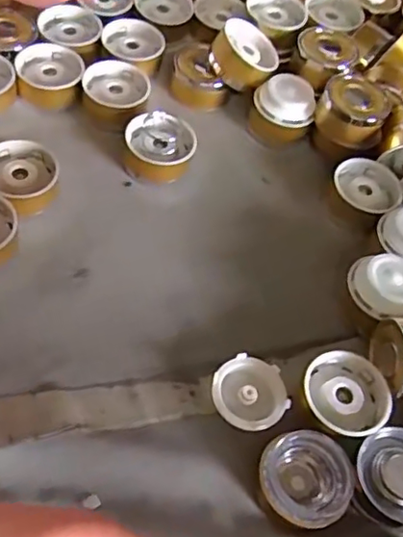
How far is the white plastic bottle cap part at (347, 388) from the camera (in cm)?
46.4
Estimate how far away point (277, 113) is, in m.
0.593
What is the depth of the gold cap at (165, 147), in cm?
57.0
